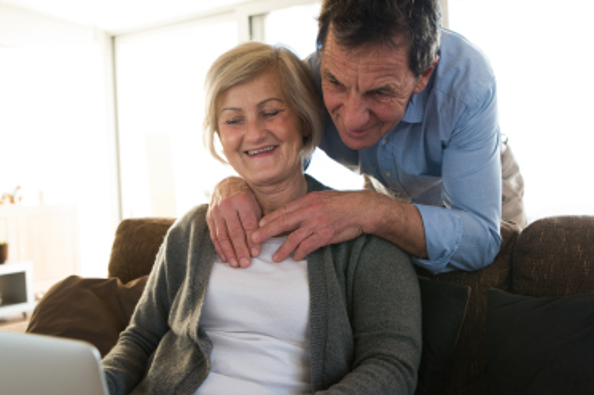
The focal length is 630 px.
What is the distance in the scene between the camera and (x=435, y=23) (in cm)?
137

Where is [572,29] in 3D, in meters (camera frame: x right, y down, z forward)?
(1.94, -1.18, 4.54)

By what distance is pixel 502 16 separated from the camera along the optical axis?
4.81 m

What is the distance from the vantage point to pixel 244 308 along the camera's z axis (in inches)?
51.6

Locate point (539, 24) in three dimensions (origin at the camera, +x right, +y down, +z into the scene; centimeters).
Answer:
(175, -125, 467)

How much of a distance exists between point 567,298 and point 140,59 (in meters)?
6.17

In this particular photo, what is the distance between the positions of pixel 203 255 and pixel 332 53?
529 mm

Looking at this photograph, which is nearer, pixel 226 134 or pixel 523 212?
pixel 226 134

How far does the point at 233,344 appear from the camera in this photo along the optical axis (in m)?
1.29

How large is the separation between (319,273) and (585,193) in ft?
12.7

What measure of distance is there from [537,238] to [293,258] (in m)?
0.52

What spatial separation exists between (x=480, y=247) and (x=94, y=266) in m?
5.99

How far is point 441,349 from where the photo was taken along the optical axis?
1255 millimetres

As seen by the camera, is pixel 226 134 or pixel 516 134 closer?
pixel 226 134

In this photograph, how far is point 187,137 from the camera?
20.6 feet

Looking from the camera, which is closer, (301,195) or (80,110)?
(301,195)

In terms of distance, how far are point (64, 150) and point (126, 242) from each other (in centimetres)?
466

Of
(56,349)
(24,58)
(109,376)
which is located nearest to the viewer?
(56,349)

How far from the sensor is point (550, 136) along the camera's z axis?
15.3 ft

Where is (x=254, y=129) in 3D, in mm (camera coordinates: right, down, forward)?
(-98, -153, 1418)

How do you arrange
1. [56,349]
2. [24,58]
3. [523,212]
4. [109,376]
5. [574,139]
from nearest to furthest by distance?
[56,349] → [109,376] → [523,212] → [574,139] → [24,58]

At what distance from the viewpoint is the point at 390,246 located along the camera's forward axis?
4.29 feet

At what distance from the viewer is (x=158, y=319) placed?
4.77 ft
